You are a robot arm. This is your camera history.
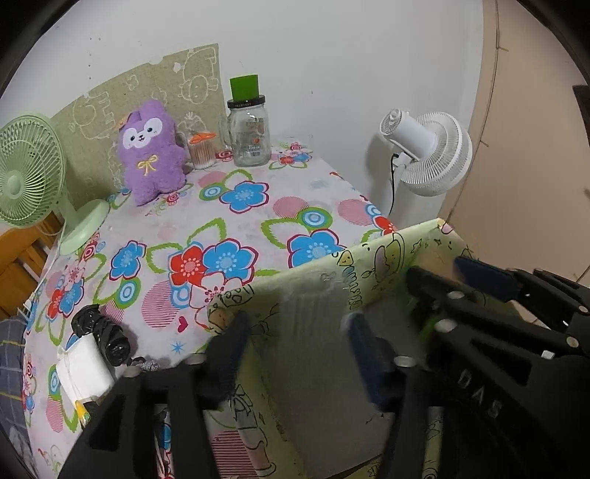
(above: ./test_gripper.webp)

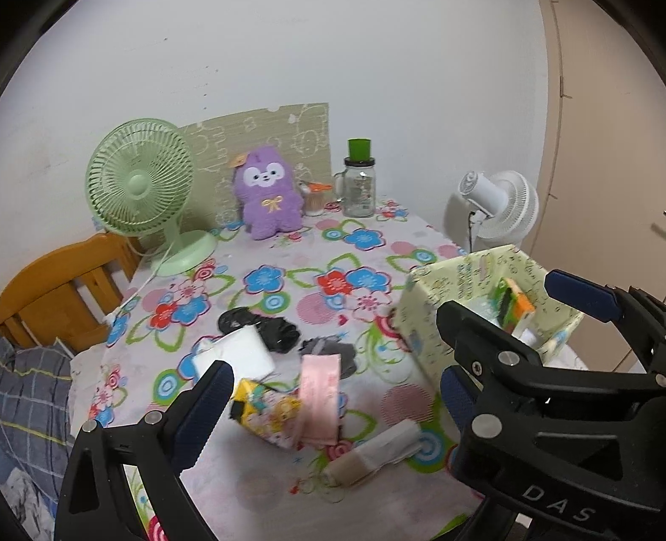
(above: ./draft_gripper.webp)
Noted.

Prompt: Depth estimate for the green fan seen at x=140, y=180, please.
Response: approximately 31.7cm

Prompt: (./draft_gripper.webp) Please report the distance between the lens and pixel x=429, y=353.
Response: approximately 24.8cm

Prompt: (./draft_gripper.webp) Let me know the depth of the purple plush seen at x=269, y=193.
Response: approximately 53.2cm

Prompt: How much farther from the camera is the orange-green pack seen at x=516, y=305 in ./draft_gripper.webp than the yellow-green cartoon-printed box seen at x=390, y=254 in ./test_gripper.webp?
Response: 11.1cm

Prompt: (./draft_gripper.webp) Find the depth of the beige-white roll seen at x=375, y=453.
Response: approximately 19.1cm

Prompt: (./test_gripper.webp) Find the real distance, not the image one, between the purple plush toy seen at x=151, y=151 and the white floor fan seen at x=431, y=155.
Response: approximately 68.4cm

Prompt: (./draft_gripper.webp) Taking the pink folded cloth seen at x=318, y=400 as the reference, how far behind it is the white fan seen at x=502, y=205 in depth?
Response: approximately 46.0cm

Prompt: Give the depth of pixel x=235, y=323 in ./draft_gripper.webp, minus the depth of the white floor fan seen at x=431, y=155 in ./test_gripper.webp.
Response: -20.2cm

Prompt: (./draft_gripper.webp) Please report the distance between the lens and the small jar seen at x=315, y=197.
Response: approximately 61.3cm

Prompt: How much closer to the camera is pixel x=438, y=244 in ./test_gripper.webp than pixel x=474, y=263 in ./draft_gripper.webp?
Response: 12.5cm

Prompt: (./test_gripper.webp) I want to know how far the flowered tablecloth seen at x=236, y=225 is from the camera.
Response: approximately 31.1cm

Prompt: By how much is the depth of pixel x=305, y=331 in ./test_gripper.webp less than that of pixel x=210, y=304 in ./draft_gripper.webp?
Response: 21.8cm

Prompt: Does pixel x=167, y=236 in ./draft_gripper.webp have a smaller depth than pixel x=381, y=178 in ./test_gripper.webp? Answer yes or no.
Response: yes

